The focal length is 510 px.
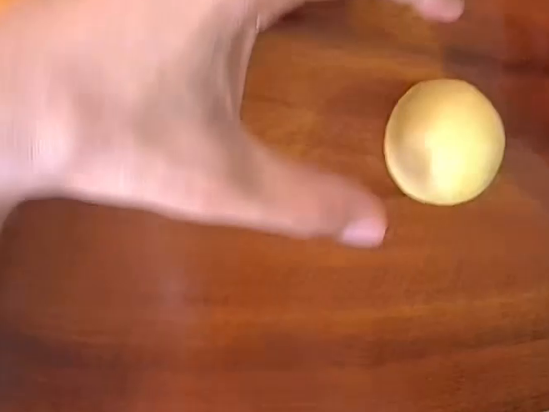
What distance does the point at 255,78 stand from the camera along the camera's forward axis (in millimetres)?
182

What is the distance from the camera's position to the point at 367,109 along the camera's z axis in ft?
0.625

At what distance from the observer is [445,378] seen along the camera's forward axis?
228 mm

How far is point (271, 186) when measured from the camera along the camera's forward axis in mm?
137

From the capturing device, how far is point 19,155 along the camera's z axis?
0.376 ft

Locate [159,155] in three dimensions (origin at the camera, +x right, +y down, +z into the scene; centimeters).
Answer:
(-2.8, -1.2, 12.3)

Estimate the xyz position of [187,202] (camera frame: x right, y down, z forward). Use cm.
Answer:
(-2.3, -0.1, 13.1)

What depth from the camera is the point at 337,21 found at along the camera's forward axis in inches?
7.21

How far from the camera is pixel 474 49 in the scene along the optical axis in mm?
200

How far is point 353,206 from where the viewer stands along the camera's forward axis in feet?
0.490

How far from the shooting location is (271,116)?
18.6cm
